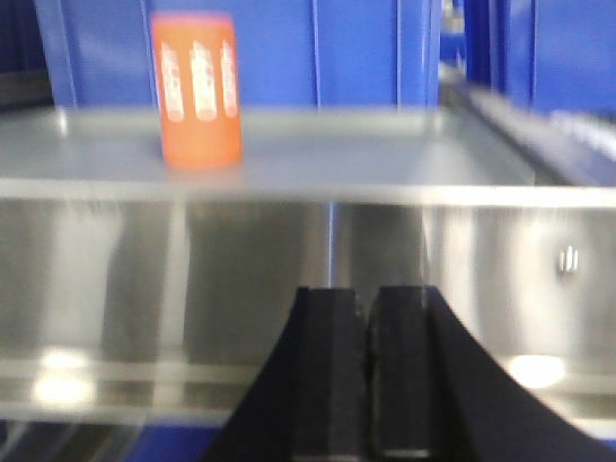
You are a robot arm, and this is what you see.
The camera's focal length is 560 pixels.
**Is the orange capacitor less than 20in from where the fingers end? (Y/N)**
Y

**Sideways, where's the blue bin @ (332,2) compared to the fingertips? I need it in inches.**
left: 0.7

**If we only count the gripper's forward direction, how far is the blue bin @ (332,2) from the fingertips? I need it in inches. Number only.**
14.2

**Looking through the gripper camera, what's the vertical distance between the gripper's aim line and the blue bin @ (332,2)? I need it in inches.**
up: 1.5

